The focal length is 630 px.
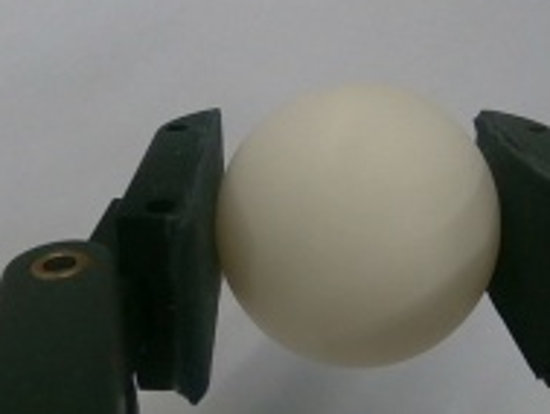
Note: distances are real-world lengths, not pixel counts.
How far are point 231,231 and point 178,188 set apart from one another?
0.039 feet

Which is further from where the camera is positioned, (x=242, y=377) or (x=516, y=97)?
(x=516, y=97)

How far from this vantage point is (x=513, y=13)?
8.10 inches

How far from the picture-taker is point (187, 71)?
0.178m

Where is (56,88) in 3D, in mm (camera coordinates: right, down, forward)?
(-58, -31, 171)

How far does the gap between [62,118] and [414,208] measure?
112mm

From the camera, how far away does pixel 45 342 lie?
6.5 centimetres

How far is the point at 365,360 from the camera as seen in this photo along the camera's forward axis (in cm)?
9.2

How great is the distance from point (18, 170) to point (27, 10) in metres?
0.054

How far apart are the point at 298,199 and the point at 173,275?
0.020m

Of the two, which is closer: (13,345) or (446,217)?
(13,345)

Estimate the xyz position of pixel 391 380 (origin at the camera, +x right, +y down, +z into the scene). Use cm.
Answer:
(2.6, 3.9, 14.1)

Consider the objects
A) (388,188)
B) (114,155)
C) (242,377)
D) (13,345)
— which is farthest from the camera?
(114,155)

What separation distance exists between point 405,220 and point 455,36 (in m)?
0.131

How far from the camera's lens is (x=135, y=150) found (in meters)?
0.164

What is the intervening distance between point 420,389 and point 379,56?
9.9 centimetres

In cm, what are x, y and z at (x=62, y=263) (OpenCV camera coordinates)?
(-2.6, 0.7, 8.0)

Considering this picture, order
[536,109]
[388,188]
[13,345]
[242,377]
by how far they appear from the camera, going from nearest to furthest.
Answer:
[13,345]
[388,188]
[242,377]
[536,109]

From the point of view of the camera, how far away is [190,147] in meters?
0.100

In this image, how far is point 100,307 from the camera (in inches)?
2.78

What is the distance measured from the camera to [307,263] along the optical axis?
8.6cm

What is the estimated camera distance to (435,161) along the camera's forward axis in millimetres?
89

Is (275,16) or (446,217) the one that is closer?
(446,217)
